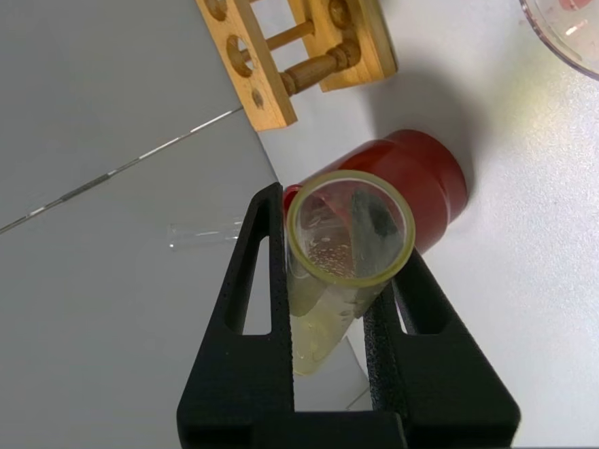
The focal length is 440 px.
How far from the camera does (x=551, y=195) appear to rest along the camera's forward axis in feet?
0.76

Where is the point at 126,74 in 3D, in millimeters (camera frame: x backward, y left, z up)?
(-389, 157, 137)

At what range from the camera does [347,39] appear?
26.4 cm

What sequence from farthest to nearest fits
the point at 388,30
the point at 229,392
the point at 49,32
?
1. the point at 49,32
2. the point at 388,30
3. the point at 229,392

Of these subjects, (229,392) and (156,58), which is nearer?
(229,392)

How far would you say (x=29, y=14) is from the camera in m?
0.34

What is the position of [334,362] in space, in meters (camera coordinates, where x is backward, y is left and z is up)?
(-0.575, -0.045, -0.179)

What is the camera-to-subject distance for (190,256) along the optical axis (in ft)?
1.47

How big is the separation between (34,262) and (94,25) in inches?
8.43

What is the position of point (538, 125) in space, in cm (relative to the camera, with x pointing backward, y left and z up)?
(-21.7, -11.7, 4.9)

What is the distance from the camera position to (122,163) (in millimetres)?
400

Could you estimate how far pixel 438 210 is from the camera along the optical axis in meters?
0.26

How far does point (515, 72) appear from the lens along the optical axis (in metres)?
0.21

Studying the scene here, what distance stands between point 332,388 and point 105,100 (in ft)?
1.44

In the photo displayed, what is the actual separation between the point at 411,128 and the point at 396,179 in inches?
2.17

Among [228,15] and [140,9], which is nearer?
[228,15]

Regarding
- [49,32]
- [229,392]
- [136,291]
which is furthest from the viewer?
[136,291]

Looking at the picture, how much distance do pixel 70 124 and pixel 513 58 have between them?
0.34 m

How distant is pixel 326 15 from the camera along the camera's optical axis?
0.27 metres

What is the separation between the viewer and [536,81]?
0.21m

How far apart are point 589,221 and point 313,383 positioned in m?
0.42

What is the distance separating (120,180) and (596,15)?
366 millimetres

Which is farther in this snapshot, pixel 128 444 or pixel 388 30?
pixel 128 444
